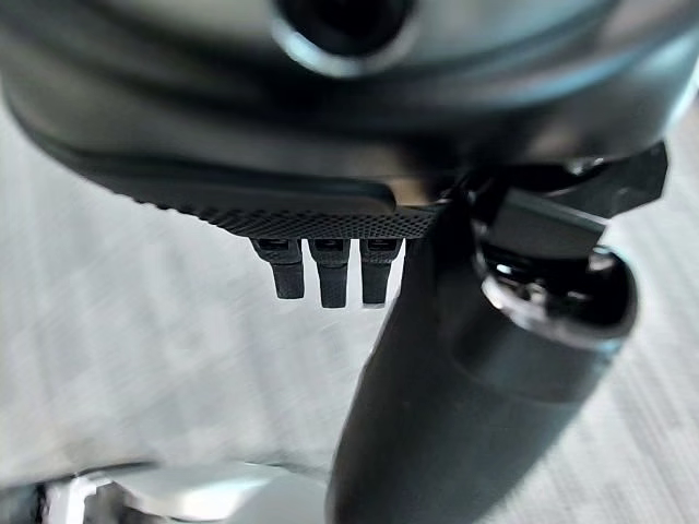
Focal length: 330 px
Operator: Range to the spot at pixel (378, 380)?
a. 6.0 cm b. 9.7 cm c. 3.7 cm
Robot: b.
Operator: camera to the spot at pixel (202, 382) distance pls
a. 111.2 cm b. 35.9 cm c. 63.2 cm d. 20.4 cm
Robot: c.
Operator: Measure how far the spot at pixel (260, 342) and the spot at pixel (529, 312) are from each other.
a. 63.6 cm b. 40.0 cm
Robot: a.
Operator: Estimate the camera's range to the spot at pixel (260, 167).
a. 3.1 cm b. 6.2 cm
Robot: b.
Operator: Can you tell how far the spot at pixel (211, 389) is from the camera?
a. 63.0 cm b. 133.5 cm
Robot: a.
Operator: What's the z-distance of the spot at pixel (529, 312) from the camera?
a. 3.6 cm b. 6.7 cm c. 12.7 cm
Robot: b.
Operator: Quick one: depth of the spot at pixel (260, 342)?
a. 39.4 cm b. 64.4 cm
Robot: b.
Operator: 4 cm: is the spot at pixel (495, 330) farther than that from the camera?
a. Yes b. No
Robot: a.
